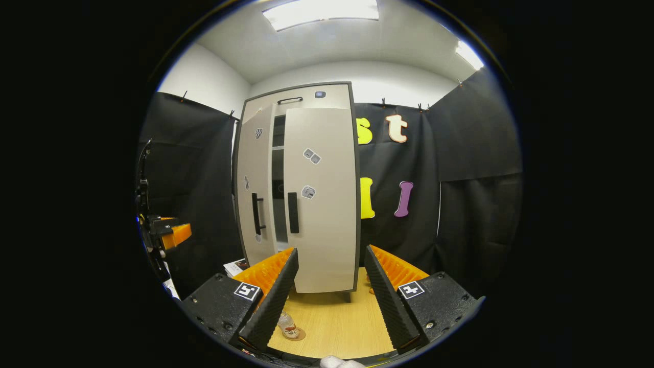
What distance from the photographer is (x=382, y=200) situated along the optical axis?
1.051 meters

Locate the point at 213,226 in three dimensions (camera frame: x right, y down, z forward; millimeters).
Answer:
(-1043, 397, 1153)

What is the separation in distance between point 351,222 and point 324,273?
0.242 meters

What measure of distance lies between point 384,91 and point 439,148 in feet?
2.497

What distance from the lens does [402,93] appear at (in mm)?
1177

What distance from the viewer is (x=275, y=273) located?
0.100 m

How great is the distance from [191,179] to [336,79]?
1789mm

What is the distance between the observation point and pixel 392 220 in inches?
42.00

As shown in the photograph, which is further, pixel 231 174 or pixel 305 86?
pixel 231 174

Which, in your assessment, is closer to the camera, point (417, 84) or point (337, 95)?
point (337, 95)

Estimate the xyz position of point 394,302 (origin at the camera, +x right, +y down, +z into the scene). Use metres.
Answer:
(0.036, 0.072, 0.060)

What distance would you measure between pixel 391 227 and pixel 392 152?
61.3cm

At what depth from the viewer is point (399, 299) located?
0.061m

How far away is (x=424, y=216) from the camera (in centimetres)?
109.9

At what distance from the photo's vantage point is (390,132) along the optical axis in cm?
107.2

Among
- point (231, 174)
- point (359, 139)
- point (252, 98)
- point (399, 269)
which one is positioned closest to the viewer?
point (399, 269)

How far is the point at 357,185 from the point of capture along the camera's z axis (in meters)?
0.513

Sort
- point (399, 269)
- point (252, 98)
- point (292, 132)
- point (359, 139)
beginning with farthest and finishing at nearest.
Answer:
point (359, 139)
point (252, 98)
point (292, 132)
point (399, 269)

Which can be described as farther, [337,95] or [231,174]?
[231,174]

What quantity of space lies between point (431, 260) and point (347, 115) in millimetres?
1474

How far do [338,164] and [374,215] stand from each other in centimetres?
67.1

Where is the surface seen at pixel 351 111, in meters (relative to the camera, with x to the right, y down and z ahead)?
(0.081, -0.308, 0.508)

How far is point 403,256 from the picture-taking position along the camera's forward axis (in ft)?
3.576
